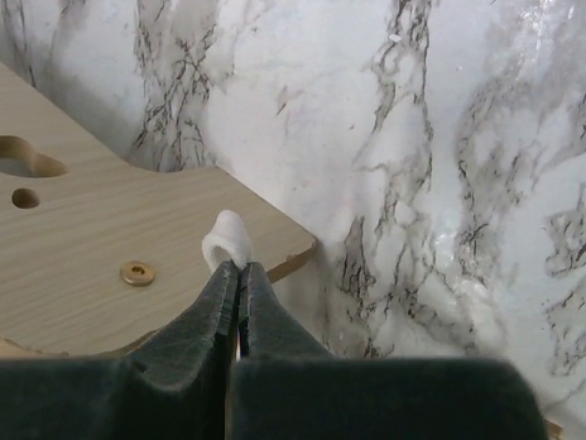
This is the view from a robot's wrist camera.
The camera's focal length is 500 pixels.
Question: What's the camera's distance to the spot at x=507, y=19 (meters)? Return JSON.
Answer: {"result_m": 0.181}

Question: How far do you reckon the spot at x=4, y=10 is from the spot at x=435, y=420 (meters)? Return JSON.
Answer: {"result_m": 0.415}

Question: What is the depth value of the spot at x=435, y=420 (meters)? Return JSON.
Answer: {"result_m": 0.031}

